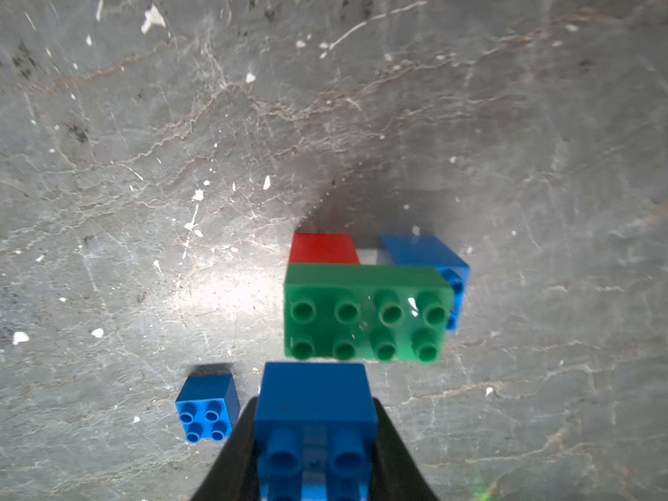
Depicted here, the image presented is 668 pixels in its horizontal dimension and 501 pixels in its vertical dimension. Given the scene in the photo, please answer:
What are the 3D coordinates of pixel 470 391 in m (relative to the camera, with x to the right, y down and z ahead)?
(0.095, 0.092, 0.203)

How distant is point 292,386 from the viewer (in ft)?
0.258

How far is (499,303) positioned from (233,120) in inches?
7.12

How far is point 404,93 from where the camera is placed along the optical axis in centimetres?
13.6

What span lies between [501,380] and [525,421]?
4.4cm

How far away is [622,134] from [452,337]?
131 millimetres

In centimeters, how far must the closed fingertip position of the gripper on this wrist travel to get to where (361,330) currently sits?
3.0

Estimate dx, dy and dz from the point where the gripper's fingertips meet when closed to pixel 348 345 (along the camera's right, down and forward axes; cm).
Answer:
(1.1, -1.7, 1.3)

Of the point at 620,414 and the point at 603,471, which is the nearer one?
the point at 620,414

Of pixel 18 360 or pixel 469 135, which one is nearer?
pixel 469 135

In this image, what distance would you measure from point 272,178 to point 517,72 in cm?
12.5

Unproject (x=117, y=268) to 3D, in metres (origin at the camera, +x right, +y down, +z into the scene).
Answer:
(-0.128, 0.010, 0.156)

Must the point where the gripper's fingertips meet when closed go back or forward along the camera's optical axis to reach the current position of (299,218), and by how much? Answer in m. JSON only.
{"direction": "forward", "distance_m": 0.058}

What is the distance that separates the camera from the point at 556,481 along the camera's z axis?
243mm

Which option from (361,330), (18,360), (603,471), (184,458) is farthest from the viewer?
(603,471)

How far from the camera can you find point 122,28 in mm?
119

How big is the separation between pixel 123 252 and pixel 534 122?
0.227 meters

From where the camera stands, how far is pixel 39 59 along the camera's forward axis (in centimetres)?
12.0

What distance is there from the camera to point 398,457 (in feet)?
0.223

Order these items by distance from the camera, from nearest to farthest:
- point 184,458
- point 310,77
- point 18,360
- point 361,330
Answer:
point 361,330, point 310,77, point 18,360, point 184,458

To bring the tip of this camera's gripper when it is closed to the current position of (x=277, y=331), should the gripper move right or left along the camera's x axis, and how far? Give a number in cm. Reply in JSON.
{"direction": "left", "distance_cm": 3.1}

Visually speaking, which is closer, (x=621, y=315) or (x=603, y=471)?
(x=621, y=315)

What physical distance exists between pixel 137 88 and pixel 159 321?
12.2 centimetres

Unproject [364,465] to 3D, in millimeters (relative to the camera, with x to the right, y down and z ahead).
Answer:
(7, 51, 71)

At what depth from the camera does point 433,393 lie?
0.202 m

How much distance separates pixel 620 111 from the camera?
0.476 ft

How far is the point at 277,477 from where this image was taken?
7.1 cm
